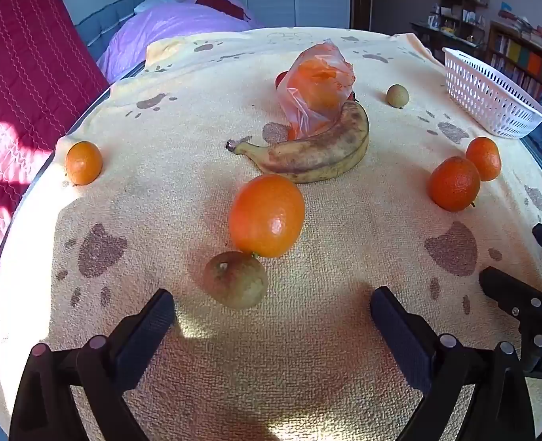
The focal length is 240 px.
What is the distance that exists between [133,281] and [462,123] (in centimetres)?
36.6

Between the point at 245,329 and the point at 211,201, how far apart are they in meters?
0.082

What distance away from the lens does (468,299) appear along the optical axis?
9.9 cm

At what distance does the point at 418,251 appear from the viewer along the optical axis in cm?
12.1

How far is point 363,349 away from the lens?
9.3cm

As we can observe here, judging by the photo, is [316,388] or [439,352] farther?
[316,388]

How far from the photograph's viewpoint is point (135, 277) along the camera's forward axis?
120 millimetres

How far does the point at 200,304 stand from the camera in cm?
11.1

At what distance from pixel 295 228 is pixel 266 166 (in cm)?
6.2

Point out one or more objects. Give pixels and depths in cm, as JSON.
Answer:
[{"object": "brownish-green round fruit", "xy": [236, 280], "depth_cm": 9.8}, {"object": "spotted banana", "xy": [309, 153], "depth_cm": 14.6}, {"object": "small orange", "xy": [83, 163], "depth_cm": 16.2}, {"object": "yellow paw-print towel", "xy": [313, 355], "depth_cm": 9.5}, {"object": "large orange", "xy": [267, 215], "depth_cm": 10.4}, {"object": "orange plastic bag", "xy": [317, 86], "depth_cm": 15.8}]

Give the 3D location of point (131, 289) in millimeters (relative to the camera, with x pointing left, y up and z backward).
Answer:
(77, -38, -116)

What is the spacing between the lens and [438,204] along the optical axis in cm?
13.8

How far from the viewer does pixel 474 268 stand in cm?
10.9

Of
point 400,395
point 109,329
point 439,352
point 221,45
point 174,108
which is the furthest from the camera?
point 221,45

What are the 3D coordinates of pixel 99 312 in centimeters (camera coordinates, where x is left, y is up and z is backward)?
(9.7, -5.2, -10.6)

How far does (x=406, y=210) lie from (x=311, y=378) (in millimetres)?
114

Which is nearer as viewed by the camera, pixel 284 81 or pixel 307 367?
pixel 307 367

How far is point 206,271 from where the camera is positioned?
10.5cm
